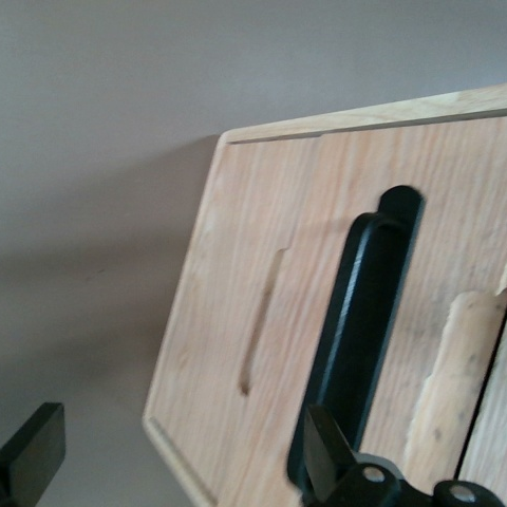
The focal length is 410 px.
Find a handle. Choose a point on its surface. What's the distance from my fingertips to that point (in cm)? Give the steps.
Where the fingertips would meet: pixel (181, 390), depth ≈ 16.3 cm
Handle: pixel (379, 243), depth ≈ 21.2 cm
Ahead = object depth - fingertip depth = 21.2 - 16.3 = 4.9 cm
Right of the fingertips ≈ 9.9 cm
Down from the fingertips ≈ -6.0 cm
Total distance = √(ahead² + right² + down²) = √(4.9² + 9.9² + (-6.0)²) = 12.6 cm
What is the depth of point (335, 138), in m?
0.274
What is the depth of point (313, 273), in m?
0.272
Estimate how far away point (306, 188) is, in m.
0.293
